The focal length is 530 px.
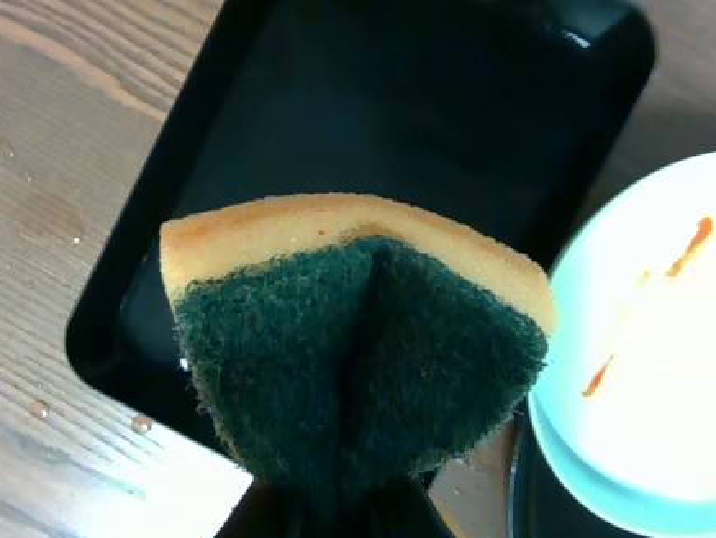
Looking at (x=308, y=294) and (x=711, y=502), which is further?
(x=711, y=502)

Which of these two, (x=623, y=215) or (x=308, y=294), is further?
(x=623, y=215)

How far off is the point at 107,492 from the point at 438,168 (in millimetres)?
256

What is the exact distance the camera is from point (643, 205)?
242mm

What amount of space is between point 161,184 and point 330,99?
0.098 m

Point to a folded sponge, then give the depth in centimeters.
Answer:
(354, 341), 7.2 centimeters

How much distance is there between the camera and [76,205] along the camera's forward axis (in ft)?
0.933

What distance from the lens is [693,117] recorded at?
0.932 ft

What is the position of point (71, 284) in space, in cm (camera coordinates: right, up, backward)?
(-15.9, -0.9, -28.6)

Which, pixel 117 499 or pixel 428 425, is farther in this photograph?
pixel 117 499

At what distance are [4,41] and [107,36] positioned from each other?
2.29 inches

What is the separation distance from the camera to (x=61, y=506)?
0.953 ft

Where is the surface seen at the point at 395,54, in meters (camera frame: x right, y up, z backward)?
(0.020, 0.113, -0.281)

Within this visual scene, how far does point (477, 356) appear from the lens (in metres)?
0.072

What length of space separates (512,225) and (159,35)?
0.214 meters

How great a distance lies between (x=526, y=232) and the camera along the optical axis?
0.285 metres

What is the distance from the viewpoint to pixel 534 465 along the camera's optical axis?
287 mm

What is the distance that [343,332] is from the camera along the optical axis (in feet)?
0.231
